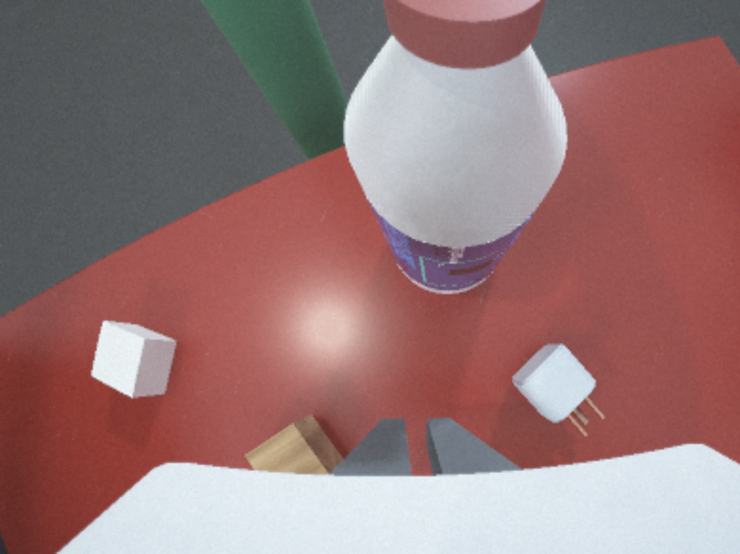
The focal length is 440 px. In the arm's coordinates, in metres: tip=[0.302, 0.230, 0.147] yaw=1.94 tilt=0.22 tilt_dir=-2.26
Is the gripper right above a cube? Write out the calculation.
Cube: pixel (133, 359)
Spot straight below the gripper: (422, 400)
Gap right in the picture ≈ -0.163 m
Gap up in the picture ≈ 0.019 m
Picture right, in the arm's axes = (cos(yaw), sin(yaw)) = (cos(1.94), sin(1.94)) = (-0.361, 0.933)
Picture up, in the arm's axes = (-sin(yaw), cos(yaw)) = (-0.933, -0.361)
Move = gap right · picture right + gap up · picture up = -0.163 · (-0.361, 0.933) + 0.019 · (-0.933, -0.361) = (0.041, -0.159) m
Goal = tip + move = (0.302, 0.230) + (0.041, -0.159) = (0.343, 0.071) m
Distance to move = √(0.041² + (-0.159)²) = 0.164 m
Lined up (within 0.02 m)? 0.164 ≥ 0.02, so no
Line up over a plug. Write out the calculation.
Plug: pixel (556, 386)
Spot straight below the gripper: (422, 400)
Gap right in the picture ≈ 0.066 m
Gap up in the picture ≈ 0.010 m
Picture right, in the arm's axes = (cos(yaw), sin(yaw)) = (cos(1.94), sin(1.94)) = (-0.361, 0.933)
Picture up, in the arm's axes = (-sin(yaw), cos(yaw)) = (-0.933, -0.361)
Move = gap right · picture right + gap up · picture up = 0.066 · (-0.361, 0.933) + 0.010 · (-0.933, -0.361) = (-0.033, 0.058) m
Goal = tip + move = (0.302, 0.230) + (-0.033, 0.058) = (0.269, 0.288) m
Distance to move = √((-0.033)² + 0.058²) = 0.067 m
Lined up before moving (within 0.02 m)? 0.067 ≥ 0.02, so no
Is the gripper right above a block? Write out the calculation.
Block: pixel (296, 450)
Spot straight below the gripper: (422, 400)
Gap right in the picture ≈ -0.063 m
Gap up in the picture ≈ -0.023 m
Picture right, in the arm's axes = (cos(yaw), sin(yaw)) = (cos(1.94), sin(1.94)) = (-0.361, 0.933)
Picture up, in the arm's axes = (-sin(yaw), cos(yaw)) = (-0.933, -0.361)
Move = gap right · picture right + gap up · picture up = -0.063 · (-0.361, 0.933) + (-0.023) · (-0.933, -0.361) = (0.044, -0.050) m
Goal = tip + move = (0.302, 0.230) + (0.044, -0.050) = (0.346, 0.180) m
Distance to move = √(0.044² + (-0.050)²) = 0.067 m
Lined up (within 0.02 m)? 0.067 ≥ 0.02, so no
